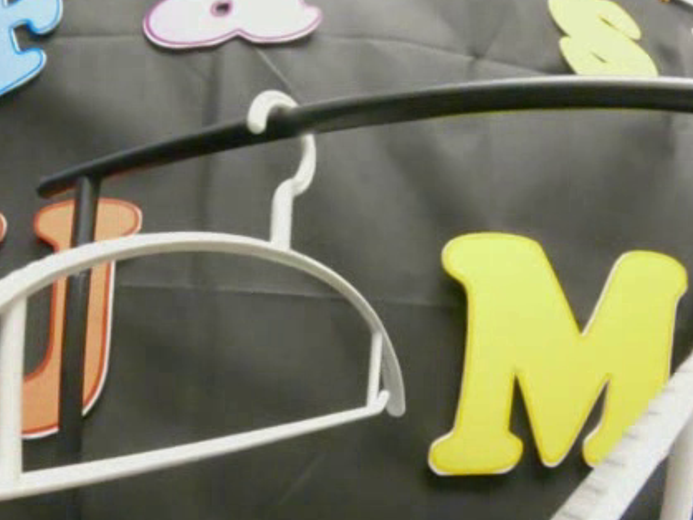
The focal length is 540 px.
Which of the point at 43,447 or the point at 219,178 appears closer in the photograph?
the point at 43,447

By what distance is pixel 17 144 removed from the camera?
51.9 cm

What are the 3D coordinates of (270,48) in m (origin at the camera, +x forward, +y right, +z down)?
(0.600, -0.075, -0.297)

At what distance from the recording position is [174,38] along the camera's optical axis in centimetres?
58.5

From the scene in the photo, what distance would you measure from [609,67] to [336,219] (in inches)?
20.70

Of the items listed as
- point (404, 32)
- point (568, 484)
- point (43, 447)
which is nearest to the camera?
point (43, 447)

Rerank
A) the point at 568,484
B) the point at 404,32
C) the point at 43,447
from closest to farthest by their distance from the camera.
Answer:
the point at 43,447 < the point at 568,484 < the point at 404,32

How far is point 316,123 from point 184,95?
1.292 ft

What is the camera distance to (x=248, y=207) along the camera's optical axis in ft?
1.794

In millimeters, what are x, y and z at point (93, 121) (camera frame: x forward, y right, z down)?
(541, -274, -193)

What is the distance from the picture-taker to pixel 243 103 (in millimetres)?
576

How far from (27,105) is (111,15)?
0.593ft

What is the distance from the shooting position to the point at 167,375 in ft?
1.572

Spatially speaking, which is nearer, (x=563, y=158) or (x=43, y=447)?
(x=43, y=447)

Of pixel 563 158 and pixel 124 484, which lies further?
pixel 563 158

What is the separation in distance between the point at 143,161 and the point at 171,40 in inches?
15.58

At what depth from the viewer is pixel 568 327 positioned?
554 mm

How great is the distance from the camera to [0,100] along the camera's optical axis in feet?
1.730

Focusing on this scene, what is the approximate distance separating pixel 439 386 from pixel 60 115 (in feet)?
1.782

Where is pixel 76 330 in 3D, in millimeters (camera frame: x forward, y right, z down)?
(285, -161, 44)

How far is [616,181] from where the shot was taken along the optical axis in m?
0.627

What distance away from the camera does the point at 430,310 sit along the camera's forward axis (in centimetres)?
54.2

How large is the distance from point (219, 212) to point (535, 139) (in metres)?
0.394
